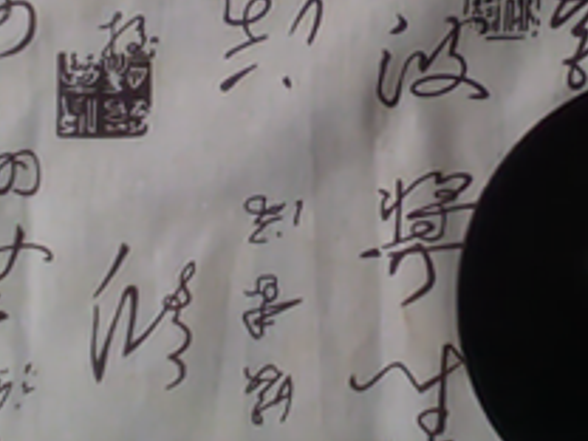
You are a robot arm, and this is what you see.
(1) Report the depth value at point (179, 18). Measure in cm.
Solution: 42.2 cm
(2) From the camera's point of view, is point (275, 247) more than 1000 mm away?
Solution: no
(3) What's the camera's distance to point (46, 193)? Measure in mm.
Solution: 431 mm
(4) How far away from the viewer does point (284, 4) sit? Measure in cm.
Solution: 41.8 cm
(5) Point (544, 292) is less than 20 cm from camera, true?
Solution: no
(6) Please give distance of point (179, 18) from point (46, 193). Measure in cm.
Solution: 7.3 cm
